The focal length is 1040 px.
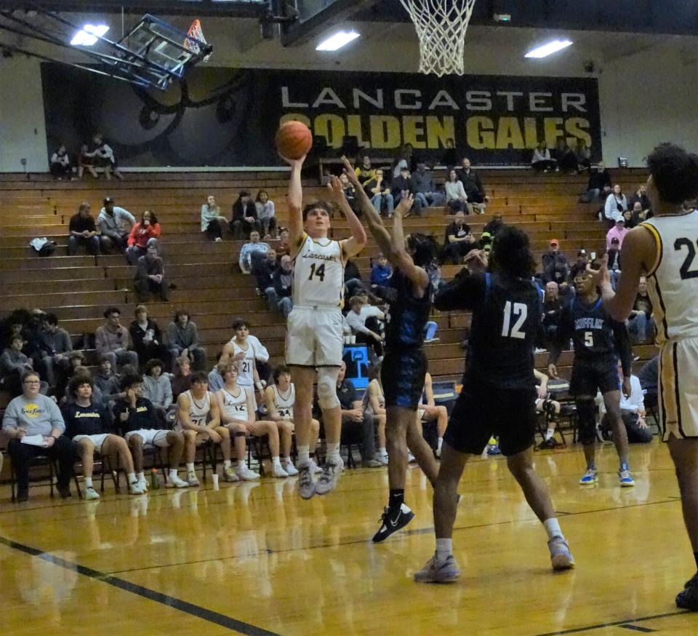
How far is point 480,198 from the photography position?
22000mm

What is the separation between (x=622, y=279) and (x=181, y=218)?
16.9 metres

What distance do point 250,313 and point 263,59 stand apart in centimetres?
937

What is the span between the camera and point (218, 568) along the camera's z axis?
5.71 meters

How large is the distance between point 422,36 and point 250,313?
5126mm

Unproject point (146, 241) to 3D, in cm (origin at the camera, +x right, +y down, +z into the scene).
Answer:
(-339, -128, 1738)

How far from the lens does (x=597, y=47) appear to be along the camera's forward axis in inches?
1057

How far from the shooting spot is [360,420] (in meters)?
12.0

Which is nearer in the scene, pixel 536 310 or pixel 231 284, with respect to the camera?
pixel 536 310

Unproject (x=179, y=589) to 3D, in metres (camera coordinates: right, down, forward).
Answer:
(-0.85, 1.35, 5.18)

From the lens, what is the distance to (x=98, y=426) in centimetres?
1104

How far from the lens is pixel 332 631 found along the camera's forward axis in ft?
13.8

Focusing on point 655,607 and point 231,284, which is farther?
point 231,284

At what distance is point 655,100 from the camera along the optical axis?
27.6 metres

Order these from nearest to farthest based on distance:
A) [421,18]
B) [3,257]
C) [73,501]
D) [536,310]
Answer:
[536,310] < [73,501] < [421,18] < [3,257]

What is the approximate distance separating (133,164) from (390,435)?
55.4 ft

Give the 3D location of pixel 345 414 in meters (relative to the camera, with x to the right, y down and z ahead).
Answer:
(-0.05, 1.10, 11.91)

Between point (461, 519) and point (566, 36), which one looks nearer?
point (461, 519)

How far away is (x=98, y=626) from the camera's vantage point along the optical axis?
4473 mm

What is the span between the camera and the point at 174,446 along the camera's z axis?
11078 millimetres

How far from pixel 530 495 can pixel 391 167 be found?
17943 millimetres

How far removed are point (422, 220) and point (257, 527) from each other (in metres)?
13.8

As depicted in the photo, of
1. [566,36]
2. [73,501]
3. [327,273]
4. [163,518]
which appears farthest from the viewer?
[566,36]
